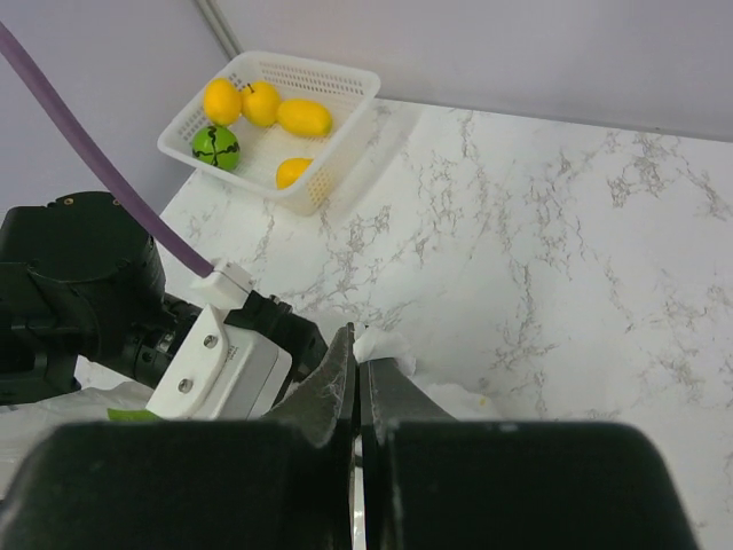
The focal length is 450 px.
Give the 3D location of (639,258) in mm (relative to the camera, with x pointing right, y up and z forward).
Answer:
(333, 22, 537)

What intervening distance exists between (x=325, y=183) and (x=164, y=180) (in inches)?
15.76

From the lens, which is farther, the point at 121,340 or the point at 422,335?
the point at 422,335

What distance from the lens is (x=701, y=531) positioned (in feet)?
1.310

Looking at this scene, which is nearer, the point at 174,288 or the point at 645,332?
the point at 645,332

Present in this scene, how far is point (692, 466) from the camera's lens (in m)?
0.423

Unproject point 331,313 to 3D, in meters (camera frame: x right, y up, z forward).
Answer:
(-0.046, -0.052, 0.628)

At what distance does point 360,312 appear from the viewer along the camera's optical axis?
0.615 m

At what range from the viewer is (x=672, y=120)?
0.609 meters

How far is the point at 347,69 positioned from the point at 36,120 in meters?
0.494

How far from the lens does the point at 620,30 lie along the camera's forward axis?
54.5 cm

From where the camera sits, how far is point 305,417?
0.257 feet

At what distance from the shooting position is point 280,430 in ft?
0.119

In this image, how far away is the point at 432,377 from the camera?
1.756 feet

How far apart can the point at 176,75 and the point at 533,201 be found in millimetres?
703

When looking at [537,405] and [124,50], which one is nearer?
[537,405]

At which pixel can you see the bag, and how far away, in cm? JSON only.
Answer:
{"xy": [385, 343], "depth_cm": 12.7}

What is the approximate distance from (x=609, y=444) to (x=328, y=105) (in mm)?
843
